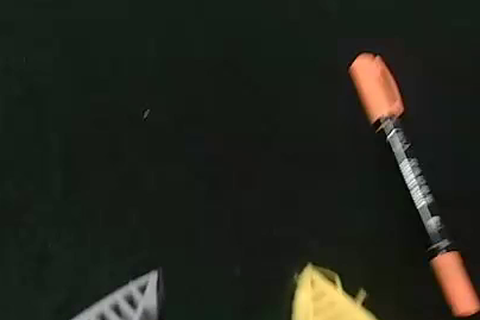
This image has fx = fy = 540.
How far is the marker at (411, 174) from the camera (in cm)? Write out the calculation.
Real span ≈ 14.6 cm
Edge pixels: (363, 53), (467, 315)
Apparent span = √((467 − 363)² + (315 − 53)²) = 282 px
Depth = focal length × real span / apparent span = 540 × 14.6 / 282 = 28.0 cm
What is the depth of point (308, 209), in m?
0.261
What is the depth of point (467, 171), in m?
0.272
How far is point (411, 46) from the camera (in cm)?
31.6
